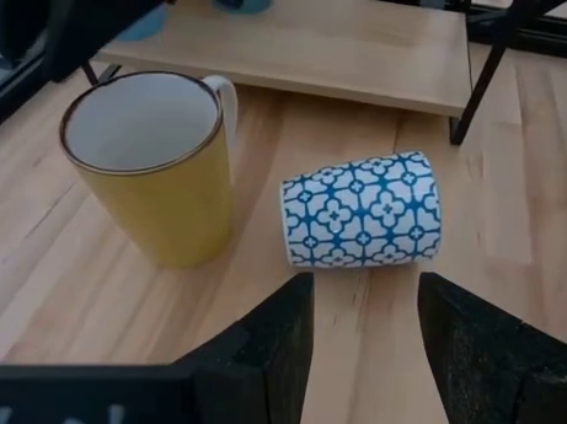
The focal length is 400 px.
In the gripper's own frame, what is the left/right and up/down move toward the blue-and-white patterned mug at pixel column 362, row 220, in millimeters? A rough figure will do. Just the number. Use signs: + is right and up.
(6, -32)
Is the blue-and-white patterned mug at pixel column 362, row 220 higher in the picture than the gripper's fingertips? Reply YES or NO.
YES
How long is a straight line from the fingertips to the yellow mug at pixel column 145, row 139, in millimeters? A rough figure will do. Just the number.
203
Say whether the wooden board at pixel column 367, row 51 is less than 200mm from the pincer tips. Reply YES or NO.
NO
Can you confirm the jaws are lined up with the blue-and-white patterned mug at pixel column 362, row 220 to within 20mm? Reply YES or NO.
NO
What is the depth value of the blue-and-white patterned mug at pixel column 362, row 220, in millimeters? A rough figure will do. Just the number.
265
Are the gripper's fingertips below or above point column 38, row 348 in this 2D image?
above
